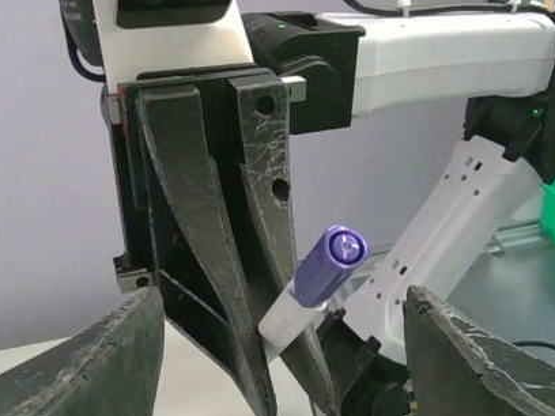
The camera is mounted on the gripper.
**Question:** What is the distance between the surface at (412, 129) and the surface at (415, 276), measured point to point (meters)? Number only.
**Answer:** 0.336

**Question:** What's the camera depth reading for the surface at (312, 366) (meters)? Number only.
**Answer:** 0.210

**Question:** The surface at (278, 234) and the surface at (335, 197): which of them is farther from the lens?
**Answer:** surface at (335, 197)

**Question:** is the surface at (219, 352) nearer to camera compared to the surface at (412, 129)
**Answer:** yep

